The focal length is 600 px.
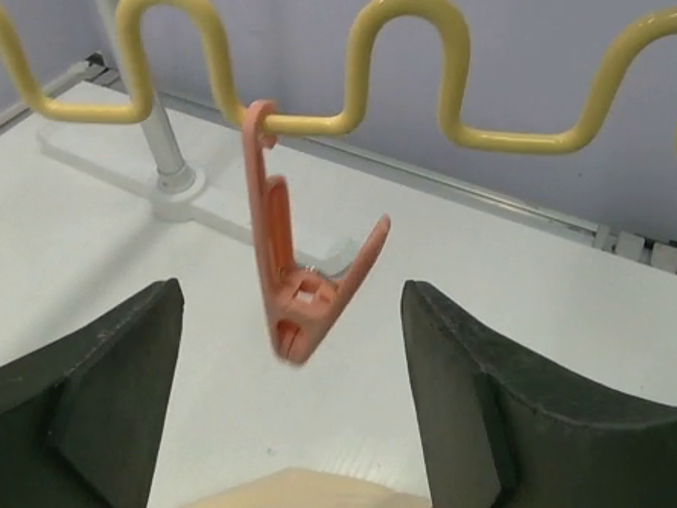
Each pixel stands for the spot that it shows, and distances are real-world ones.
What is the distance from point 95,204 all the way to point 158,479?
0.286 metres

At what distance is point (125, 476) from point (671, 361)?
44.0 centimetres

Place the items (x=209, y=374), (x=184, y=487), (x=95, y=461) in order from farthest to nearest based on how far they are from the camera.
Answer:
1. (x=209, y=374)
2. (x=184, y=487)
3. (x=95, y=461)

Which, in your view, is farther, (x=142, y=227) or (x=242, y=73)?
(x=242, y=73)

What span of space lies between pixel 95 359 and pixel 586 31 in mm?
483

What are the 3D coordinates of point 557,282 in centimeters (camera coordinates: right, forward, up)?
(17.9, 49.6, -2.3)

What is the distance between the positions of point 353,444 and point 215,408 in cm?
9.9

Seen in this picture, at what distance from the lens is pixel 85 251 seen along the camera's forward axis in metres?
0.518

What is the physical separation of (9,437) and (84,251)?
489 millimetres

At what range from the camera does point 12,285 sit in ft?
1.614

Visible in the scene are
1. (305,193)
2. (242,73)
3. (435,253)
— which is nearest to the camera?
(435,253)

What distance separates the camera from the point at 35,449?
0.243 ft

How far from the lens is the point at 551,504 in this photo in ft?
0.210

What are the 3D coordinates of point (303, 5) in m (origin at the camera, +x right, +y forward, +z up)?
(-0.035, 0.578, 0.247)

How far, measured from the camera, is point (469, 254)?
20.29 inches

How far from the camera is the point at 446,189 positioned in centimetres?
59.2

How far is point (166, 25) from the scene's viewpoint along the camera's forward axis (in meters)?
0.682

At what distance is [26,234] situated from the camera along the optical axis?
1.743ft

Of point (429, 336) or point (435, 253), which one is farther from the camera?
point (435, 253)

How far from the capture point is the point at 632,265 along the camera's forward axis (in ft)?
1.662

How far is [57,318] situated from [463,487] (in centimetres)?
44.4

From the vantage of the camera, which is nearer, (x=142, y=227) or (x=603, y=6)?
(x=603, y=6)

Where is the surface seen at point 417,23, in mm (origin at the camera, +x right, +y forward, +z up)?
(71, 532, 209)
